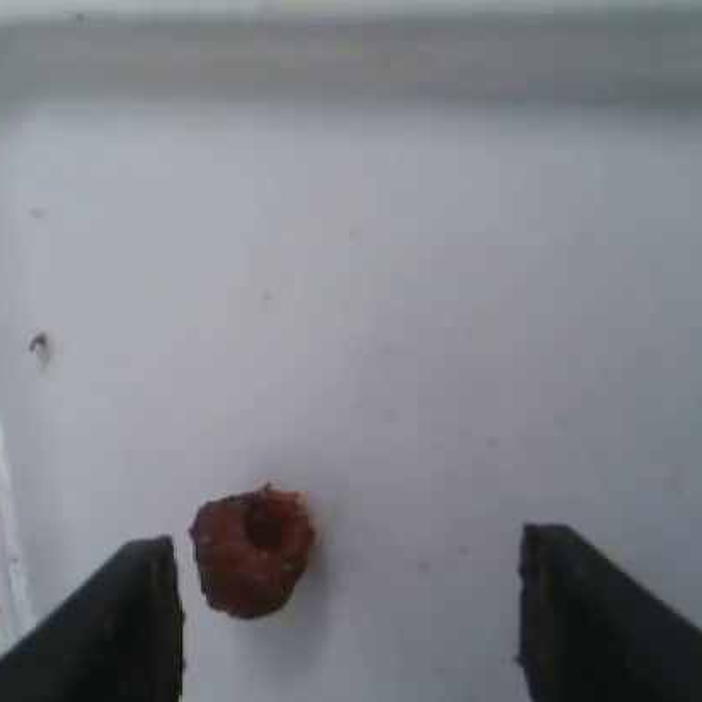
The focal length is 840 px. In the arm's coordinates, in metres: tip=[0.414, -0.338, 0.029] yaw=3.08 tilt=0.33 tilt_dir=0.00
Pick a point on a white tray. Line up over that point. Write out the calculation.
White tray: pixel (506, 307)
Spot straight below the gripper: (416, 461)
Offset right in the image ≈ 0.014 m
Offset up in the image ≈ 0.032 m
Image right, in the arm's axes = (cos(yaw), sin(yaw)) = (cos(3.08), sin(3.08)) = (-0.998, 0.062)
Image up, in the arm's axes = (-sin(yaw), cos(yaw)) = (-0.062, -0.998)
Move = offset right × image right + offset up × image up = 0.014 × (-0.998, 0.062) + 0.032 × (-0.062, -0.998) = (-0.016, -0.031) m
Goal = tip + move = (0.414, -0.338) + (-0.016, -0.031) = (0.398, -0.369) m
Distance to move = √((-0.016)² + (-0.031)²) = 0.035 m
Lined up before the move (within 0.02 m)? 0.035 ≥ 0.02, so no
